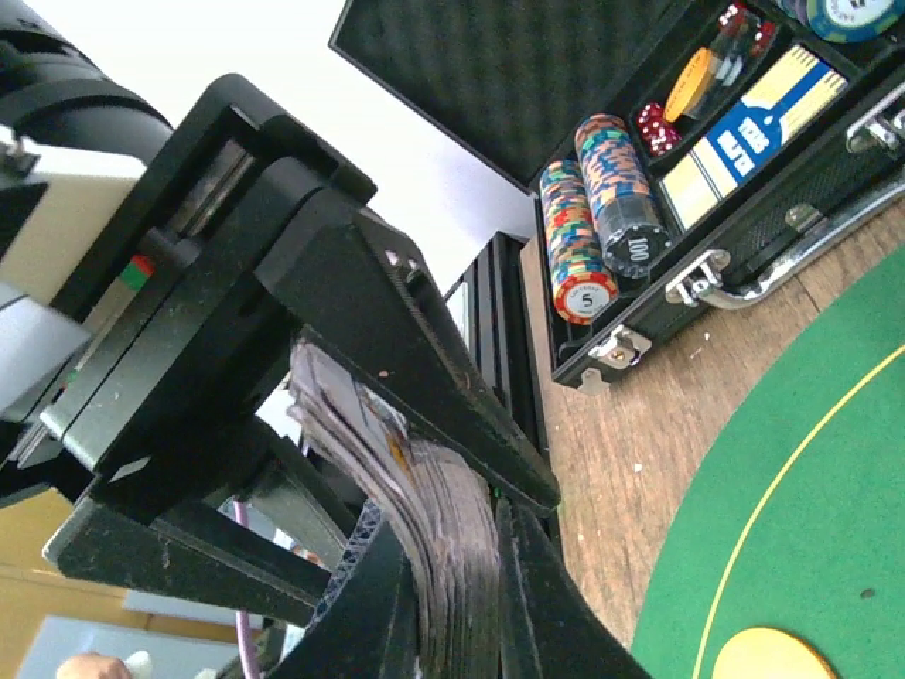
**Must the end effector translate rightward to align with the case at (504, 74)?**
yep

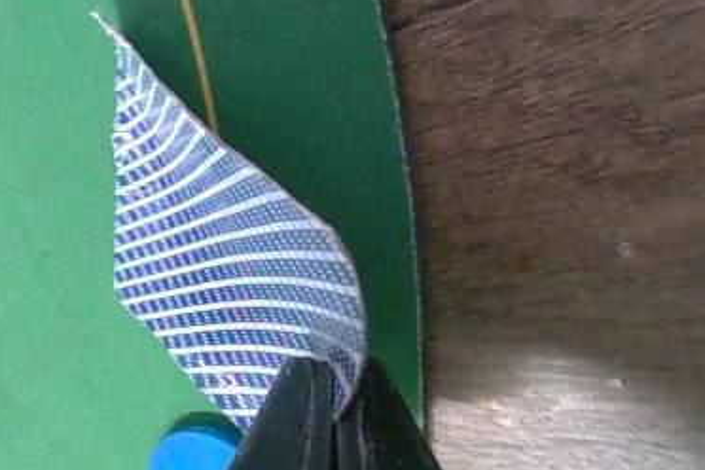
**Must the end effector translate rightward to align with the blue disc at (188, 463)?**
nope

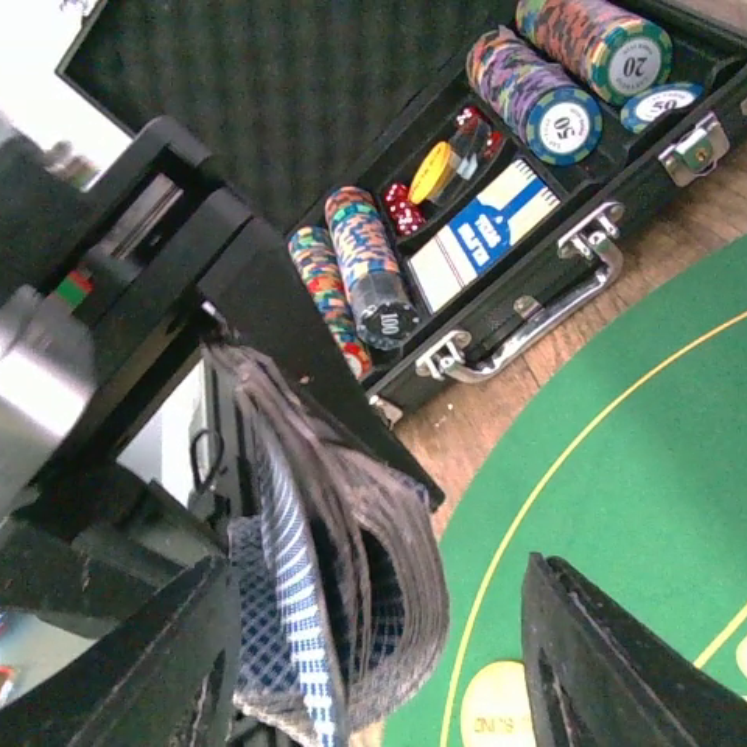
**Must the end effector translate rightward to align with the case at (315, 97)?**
nope

